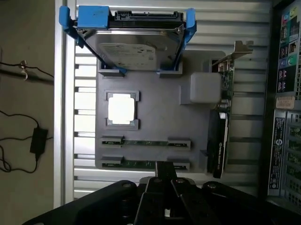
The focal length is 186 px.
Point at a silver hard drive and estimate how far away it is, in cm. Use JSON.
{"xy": [126, 46], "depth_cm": 19.6}
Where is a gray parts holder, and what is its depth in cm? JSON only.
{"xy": [159, 113], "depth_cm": 31.1}
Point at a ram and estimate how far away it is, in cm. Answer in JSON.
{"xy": [145, 142], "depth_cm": 31.4}
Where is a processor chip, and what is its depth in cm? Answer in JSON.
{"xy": [122, 108], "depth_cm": 29.9}
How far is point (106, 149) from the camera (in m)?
0.318
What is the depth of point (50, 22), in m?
1.197
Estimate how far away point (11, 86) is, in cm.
122.1
